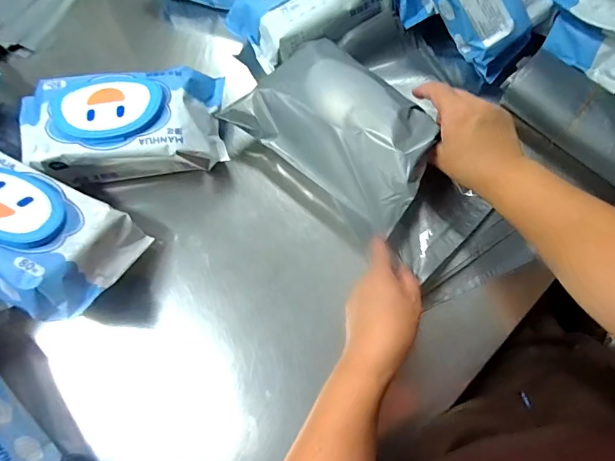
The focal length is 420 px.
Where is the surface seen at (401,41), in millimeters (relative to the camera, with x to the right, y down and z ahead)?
(120, -234, 515)

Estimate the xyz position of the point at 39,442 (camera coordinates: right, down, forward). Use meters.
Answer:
(-0.237, 0.194, 0.412)

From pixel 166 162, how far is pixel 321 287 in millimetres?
214

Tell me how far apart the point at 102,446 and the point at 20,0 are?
550 mm

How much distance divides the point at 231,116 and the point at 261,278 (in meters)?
0.180

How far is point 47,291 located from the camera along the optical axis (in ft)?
1.295

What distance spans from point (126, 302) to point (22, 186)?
14.0 cm

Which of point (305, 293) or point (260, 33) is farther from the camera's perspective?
point (260, 33)

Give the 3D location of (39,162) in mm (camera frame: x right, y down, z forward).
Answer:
(-260, -66, 464)

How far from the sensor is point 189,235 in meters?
0.490

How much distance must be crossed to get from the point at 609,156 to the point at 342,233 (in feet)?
1.004

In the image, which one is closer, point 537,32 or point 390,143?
point 390,143

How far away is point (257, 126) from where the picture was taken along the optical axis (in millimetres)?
470

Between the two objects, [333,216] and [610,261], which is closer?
[610,261]

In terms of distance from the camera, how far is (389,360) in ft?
1.102

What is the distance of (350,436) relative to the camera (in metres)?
0.314

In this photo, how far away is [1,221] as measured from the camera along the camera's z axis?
0.407m

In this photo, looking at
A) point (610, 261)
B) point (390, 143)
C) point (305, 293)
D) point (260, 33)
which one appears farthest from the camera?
point (260, 33)

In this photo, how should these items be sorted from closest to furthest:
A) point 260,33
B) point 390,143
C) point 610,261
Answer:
point 610,261
point 390,143
point 260,33

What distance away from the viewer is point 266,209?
0.486 m

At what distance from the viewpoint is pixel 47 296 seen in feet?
1.296

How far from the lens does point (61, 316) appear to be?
16.32 inches

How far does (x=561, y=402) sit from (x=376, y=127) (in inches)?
12.36
